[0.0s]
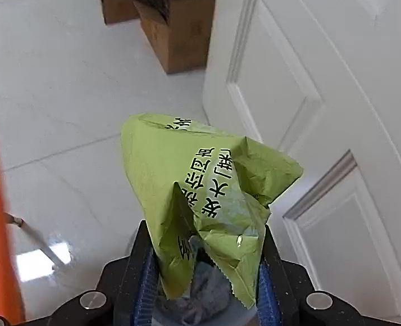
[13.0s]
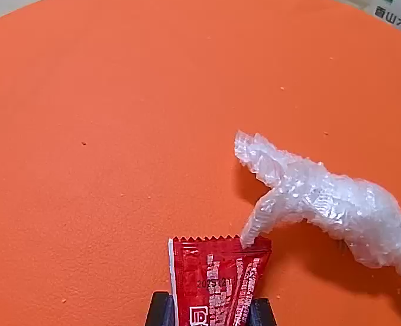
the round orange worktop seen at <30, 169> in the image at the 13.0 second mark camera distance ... 17.6 cm
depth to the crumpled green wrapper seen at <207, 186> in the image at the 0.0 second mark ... 10.8 cm
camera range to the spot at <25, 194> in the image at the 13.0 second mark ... 16.8 cm
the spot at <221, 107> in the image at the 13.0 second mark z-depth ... 21.4 cm
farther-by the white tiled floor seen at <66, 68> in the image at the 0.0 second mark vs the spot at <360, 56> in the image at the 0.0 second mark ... 73.4 cm
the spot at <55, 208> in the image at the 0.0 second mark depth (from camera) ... 87.9 cm
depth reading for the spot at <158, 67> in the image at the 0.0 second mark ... 111.0 cm
